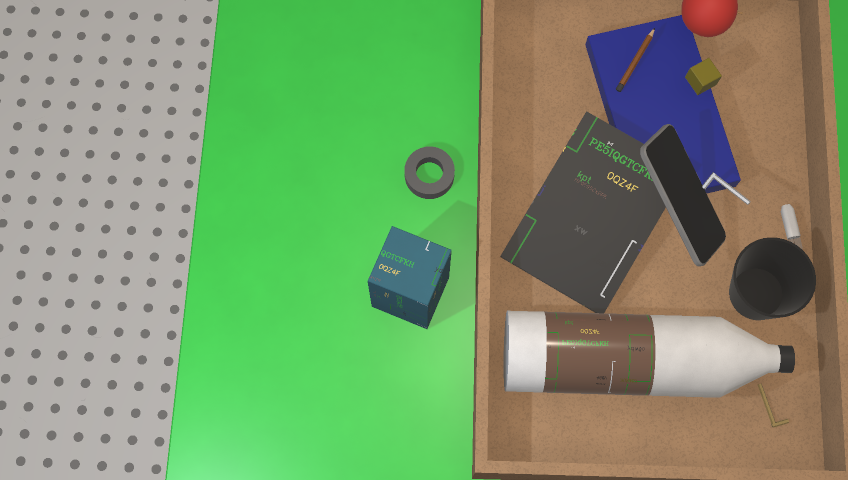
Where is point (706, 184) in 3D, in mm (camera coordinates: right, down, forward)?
(319, -63, 1432)

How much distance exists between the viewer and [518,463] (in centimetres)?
132.4

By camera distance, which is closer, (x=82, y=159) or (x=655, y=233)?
(x=655, y=233)

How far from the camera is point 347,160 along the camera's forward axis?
58.76 inches

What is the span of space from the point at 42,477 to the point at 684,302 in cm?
115.2

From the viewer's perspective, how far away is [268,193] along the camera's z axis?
148.1cm

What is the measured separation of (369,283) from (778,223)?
492 mm

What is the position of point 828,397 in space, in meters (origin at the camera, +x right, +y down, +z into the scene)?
(0.443, 0.172, 1.387)

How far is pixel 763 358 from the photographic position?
1.362m

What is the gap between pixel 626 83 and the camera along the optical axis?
148.8 centimetres

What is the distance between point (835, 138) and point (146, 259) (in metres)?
1.203

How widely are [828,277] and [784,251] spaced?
56 mm

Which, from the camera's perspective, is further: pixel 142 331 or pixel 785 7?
pixel 142 331

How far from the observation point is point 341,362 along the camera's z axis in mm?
1428

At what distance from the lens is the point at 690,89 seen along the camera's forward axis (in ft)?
4.877

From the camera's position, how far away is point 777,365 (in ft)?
4.490

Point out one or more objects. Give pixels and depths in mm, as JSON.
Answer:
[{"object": "box", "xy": [409, 277], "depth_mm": 1327}, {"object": "pencil", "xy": [635, 61], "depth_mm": 1482}]

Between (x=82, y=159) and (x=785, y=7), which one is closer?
(x=785, y=7)
